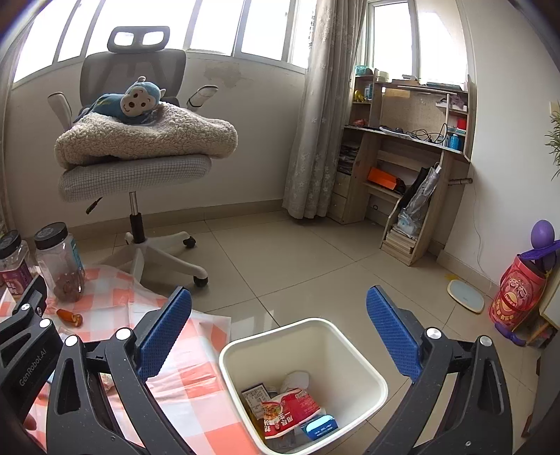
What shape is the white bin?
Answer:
Rectangular with rounded corners
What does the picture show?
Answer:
A black gripper with blue-padded fingers is over a white bin holding a few items, in a tiled room with a checked cloth, an office chair and a wooden desk.
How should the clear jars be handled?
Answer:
Grip them firmly but gently around the sides and keep them upright.
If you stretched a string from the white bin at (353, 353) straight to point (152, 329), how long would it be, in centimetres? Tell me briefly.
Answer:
Roughly 36.0 centimetres in a straight line.
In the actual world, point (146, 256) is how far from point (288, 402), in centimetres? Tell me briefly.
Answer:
It comes to 71.1 centimetres.
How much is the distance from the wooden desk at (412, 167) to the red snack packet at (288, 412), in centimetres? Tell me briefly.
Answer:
roughly 151.7 centimetres
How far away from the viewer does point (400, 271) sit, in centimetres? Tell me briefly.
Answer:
The camera is 106.0 centimetres from point (400, 271).
